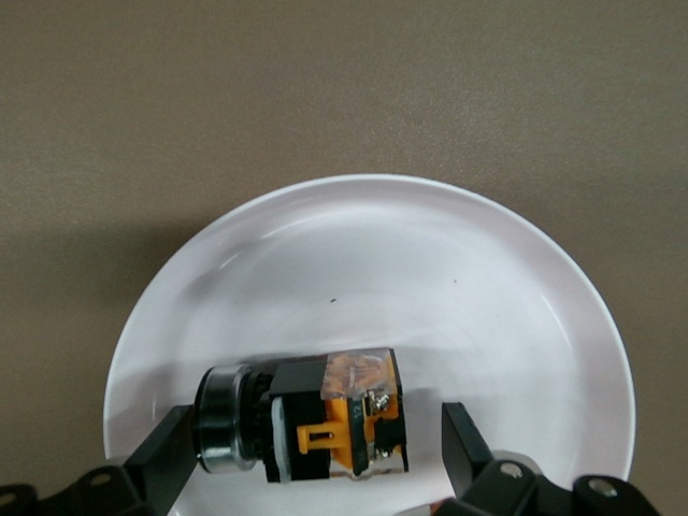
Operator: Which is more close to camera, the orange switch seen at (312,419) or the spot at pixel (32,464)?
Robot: the orange switch seen at (312,419)
